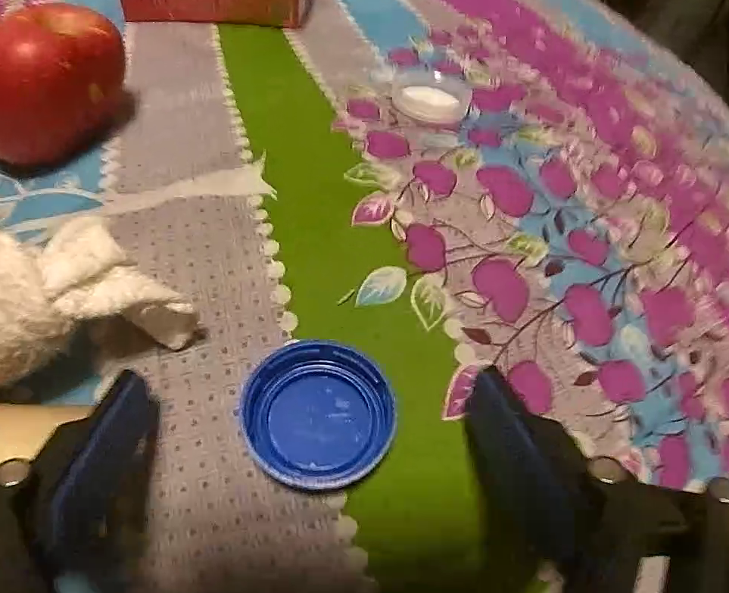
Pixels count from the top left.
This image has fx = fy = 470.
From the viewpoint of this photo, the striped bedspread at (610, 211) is 191 mm away.
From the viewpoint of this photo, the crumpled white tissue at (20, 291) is 90 mm away.
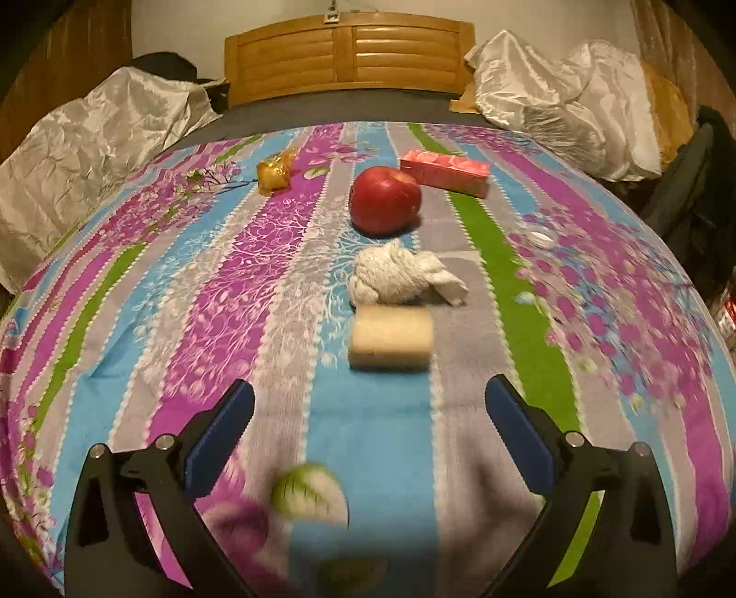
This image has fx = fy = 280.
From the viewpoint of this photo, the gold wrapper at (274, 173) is 364 mm away.
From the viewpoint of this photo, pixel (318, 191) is 367 mm away.
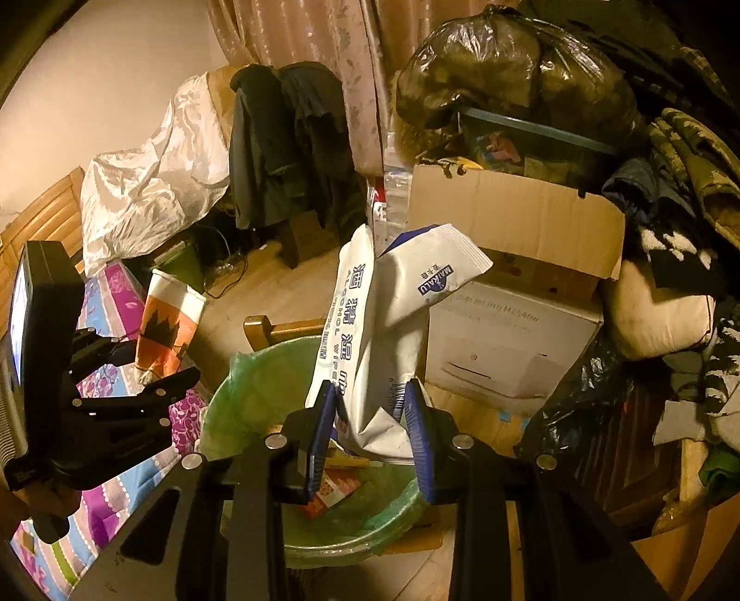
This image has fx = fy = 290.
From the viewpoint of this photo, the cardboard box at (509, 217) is 395 mm away.
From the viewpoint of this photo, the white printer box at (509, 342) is 602 mm away.
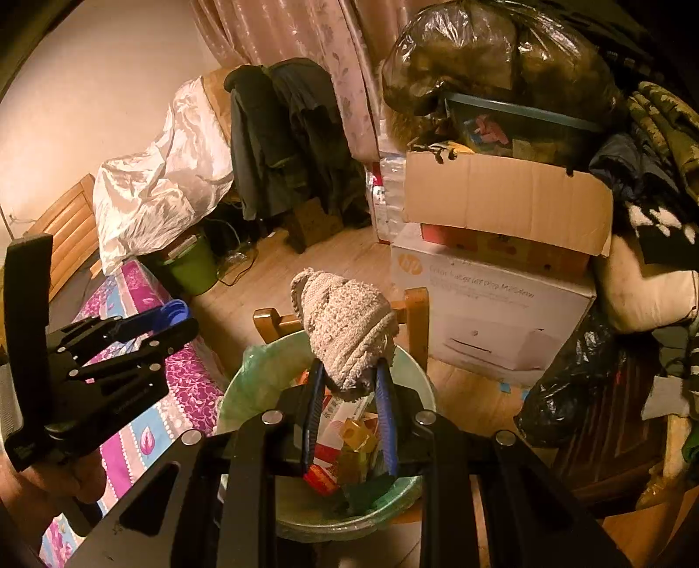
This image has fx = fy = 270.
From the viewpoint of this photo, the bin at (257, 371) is 327 mm away.
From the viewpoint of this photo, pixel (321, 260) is 1423 mm away.
